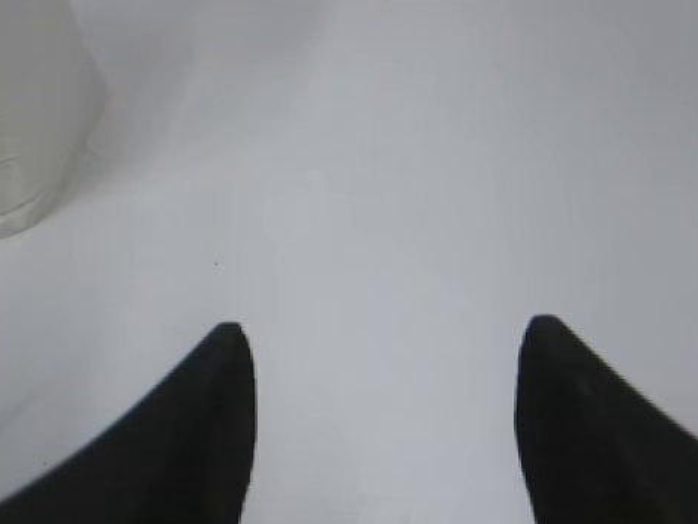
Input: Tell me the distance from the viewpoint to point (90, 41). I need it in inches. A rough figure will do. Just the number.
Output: 20
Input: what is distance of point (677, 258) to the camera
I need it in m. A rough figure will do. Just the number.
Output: 0.39
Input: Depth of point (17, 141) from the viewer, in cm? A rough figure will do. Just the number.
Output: 38
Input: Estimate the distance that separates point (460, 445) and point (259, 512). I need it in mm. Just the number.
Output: 94
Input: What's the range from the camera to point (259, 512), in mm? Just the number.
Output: 333
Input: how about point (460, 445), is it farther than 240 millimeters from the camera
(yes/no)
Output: yes
